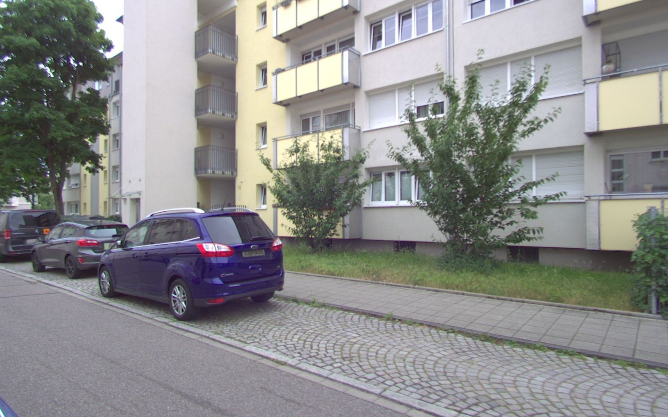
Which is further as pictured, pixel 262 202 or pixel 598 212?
pixel 262 202

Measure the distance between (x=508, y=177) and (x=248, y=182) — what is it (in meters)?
12.4

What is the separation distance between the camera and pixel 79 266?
379 inches

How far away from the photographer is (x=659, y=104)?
9.13 m

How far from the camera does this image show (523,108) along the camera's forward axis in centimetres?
850

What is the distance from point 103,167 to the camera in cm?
3558

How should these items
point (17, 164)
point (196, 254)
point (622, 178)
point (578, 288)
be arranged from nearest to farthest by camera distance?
point (196, 254) < point (578, 288) < point (622, 178) < point (17, 164)

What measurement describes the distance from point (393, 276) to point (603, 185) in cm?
593

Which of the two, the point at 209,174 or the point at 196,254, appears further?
the point at 209,174

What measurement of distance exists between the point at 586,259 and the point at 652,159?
9.52 ft

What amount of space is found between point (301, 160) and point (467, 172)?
5886 mm

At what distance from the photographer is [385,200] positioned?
1468 cm

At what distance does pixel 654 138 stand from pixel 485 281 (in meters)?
5.96

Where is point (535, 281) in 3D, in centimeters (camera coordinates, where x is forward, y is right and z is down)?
(748, 364, 129)

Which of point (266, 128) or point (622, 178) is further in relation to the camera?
point (266, 128)

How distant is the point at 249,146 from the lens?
1896cm

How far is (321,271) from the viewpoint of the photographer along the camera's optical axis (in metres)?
9.85

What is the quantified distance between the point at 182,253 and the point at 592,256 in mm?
10125

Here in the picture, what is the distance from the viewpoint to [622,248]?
9.48 meters

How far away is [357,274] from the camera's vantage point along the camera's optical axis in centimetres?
912

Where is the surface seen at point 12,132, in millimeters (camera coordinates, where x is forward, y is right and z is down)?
(26063, -21773, -4980)

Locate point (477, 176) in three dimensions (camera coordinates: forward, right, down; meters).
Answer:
(10.50, 3.68, -0.79)

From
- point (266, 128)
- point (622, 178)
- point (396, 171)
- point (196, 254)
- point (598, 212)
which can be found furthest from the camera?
point (266, 128)
